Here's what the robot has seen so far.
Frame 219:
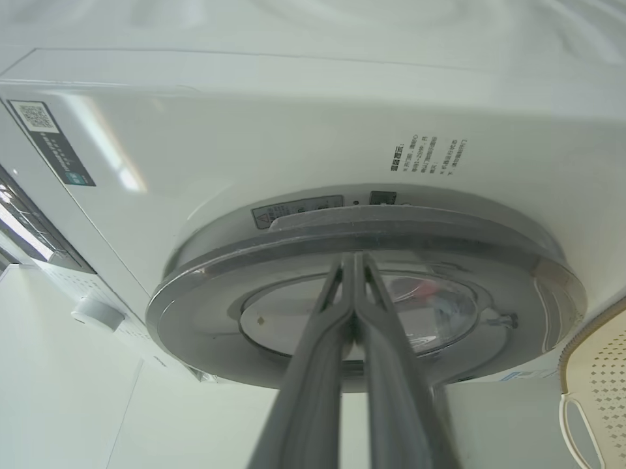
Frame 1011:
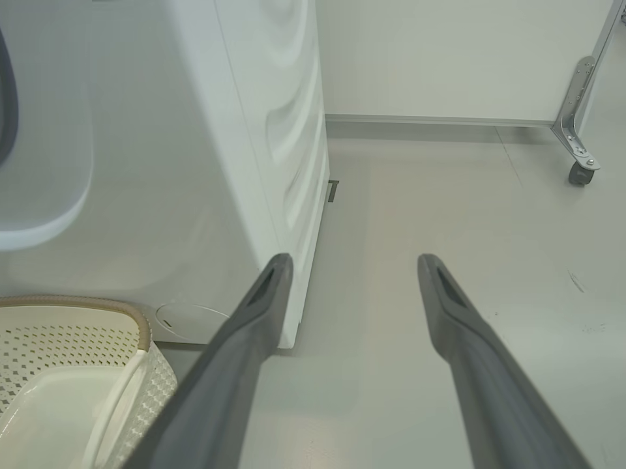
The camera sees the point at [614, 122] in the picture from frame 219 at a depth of 14.0 cm.
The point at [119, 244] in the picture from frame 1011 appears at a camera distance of 29.1 cm.
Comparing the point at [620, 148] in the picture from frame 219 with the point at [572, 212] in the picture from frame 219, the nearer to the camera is the point at [620, 148] in the picture from frame 219.
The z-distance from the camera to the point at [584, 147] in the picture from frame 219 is 15.3 cm.
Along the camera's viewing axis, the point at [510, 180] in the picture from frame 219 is 17.5 cm out.
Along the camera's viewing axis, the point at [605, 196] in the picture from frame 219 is 17.7 cm out.
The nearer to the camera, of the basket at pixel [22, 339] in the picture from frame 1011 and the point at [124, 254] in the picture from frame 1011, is the point at [124, 254] in the picture from frame 1011.
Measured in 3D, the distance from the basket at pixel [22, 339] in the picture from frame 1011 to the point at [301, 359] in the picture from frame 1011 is 34.1 cm.
